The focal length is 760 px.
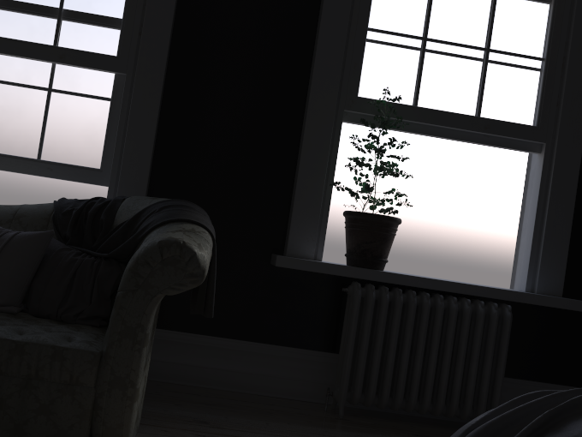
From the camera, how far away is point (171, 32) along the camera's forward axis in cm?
481

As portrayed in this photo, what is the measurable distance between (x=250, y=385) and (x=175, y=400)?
0.66m

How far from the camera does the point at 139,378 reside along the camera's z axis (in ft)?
10.6

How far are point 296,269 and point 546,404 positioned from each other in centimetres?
264

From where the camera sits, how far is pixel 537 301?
4872 millimetres

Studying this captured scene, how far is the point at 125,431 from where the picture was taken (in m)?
3.19

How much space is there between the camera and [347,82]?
493 cm

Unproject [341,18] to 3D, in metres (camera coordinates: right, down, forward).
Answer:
(0.32, -1.29, 4.90)

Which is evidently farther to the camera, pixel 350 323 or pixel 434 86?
pixel 434 86

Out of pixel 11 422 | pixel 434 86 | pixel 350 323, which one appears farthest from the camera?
pixel 434 86

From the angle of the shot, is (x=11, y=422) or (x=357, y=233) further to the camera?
(x=357, y=233)

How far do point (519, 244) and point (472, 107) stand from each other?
3.56 feet

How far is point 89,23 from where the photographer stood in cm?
475

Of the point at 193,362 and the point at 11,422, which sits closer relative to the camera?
the point at 11,422

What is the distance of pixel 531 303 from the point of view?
16.0 feet

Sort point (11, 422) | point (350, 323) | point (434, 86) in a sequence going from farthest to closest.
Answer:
point (434, 86), point (350, 323), point (11, 422)

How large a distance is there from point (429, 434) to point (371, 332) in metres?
0.71

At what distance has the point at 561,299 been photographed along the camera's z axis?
4893mm

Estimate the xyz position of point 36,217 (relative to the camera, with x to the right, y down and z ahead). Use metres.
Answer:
(-1.41, -0.01, 4.14)

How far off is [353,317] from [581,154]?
1.90 m

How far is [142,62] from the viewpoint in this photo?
186 inches

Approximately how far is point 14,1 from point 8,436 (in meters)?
2.83

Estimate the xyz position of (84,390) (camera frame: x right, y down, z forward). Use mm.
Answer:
(-876, 728, 3181)
